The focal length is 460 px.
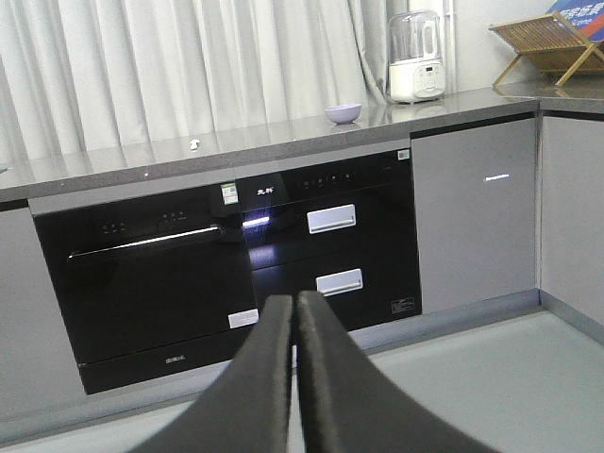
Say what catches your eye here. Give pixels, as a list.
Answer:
- white blender (415,57)
- wooden dish rack (552,42)
- pale spoon (193,143)
- grey countertop (142,156)
- small lavender bowl (342,113)

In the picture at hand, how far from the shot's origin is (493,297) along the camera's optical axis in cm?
179.6

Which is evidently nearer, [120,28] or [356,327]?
[356,327]

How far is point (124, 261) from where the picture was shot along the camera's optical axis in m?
1.46

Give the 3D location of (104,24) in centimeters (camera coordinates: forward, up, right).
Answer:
(179.3, 70.0, -71.6)

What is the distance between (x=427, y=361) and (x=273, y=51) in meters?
1.34

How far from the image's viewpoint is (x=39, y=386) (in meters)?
1.51

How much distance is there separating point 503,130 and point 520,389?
2.771ft

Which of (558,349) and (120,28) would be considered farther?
(120,28)

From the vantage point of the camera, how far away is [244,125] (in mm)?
2007

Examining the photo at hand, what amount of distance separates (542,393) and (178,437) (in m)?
1.68

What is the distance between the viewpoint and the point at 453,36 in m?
2.04

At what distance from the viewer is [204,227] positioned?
1.49 m

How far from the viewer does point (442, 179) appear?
1614 millimetres

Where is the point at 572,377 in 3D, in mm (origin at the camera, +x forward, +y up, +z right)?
(1489, -535, 880)

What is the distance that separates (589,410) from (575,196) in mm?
652

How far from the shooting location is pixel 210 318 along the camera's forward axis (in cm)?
158.3
